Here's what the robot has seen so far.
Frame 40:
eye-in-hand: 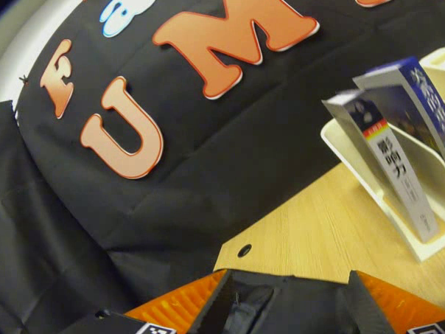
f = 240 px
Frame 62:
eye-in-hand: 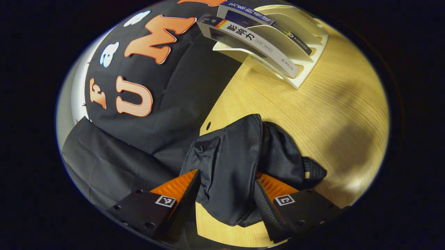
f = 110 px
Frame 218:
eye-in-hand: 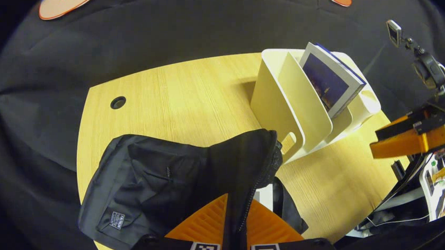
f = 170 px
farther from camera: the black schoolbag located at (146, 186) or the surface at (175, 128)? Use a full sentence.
Checking the black schoolbag located at (146, 186) against the surface at (175, 128), the farther from the camera turns out to be the surface at (175, 128).
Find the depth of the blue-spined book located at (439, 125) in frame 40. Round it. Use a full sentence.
The range from the camera to the blue-spined book located at (439, 125) in frame 40 is 0.18 meters.
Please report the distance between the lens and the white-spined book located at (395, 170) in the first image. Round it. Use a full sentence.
The distance between the camera and the white-spined book located at (395, 170) in the first image comes out to 0.23 meters.
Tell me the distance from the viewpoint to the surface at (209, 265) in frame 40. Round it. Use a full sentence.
The surface at (209, 265) in frame 40 is at a depth of 0.91 meters.
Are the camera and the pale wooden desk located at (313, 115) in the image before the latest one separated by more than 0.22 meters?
No
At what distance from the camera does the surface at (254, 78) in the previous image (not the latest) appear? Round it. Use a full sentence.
The surface at (254, 78) in the previous image (not the latest) is at a depth of 0.36 meters.
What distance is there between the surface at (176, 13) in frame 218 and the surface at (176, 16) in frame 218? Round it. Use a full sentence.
The distance from the surface at (176, 13) in frame 218 to the surface at (176, 16) in frame 218 is 0.01 meters.
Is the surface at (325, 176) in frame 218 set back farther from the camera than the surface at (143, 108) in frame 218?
No
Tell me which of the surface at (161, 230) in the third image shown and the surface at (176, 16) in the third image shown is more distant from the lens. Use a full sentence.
Of the surface at (161, 230) in the third image shown and the surface at (176, 16) in the third image shown, the camera is farther from the surface at (176, 16) in the third image shown.
